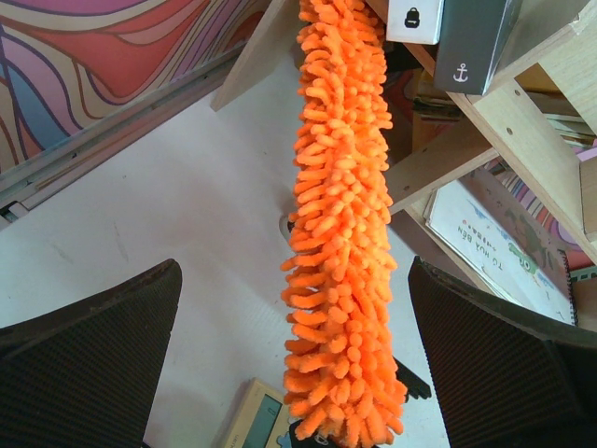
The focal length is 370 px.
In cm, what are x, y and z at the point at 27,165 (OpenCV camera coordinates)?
(-28.9, -6.2, 38.7)

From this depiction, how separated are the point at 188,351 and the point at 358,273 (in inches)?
8.49

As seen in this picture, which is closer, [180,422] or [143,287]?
[143,287]

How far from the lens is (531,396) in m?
0.071

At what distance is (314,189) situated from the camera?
0.245m

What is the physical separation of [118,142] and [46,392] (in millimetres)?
399

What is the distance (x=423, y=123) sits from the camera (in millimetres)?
588

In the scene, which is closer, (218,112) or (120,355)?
(120,355)

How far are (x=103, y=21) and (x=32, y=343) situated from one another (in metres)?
0.350

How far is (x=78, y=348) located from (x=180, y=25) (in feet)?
1.457

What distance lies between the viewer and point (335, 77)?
0.264 meters

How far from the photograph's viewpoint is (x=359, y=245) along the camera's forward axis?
23.7cm

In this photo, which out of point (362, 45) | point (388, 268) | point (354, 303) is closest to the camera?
point (354, 303)

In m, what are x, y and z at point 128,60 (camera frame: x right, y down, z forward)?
(-0.187, -0.179, 0.399)

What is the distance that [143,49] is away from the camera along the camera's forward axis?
15.98 inches

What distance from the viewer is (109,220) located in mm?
364

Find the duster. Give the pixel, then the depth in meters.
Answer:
[340, 232], 0.231 meters

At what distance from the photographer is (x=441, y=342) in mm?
115
